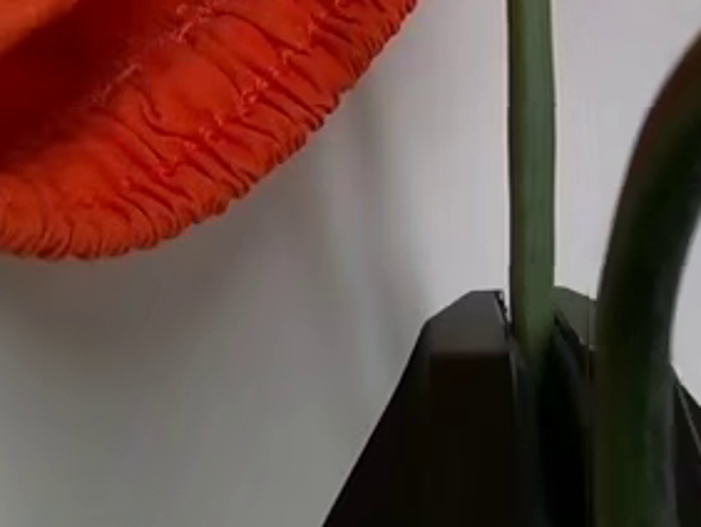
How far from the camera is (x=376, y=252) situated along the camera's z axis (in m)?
0.14

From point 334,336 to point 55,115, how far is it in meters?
0.05

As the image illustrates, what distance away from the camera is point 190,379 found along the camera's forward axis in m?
0.13

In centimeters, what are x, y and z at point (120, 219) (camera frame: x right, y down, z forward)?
(-2.4, -0.5, 10.3)

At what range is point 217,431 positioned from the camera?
0.442 ft

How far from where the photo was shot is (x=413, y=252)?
0.15 meters

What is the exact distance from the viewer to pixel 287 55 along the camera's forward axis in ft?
0.35

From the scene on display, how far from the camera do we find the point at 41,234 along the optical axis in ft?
0.33

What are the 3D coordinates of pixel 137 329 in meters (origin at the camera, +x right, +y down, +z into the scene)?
(-0.027, 0.008, 0.130)

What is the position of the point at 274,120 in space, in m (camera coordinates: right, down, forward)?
(-0.008, -0.016, 0.107)

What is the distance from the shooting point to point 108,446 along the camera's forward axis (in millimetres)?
129

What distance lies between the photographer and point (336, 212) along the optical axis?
0.468ft

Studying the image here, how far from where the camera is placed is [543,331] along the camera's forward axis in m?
0.08
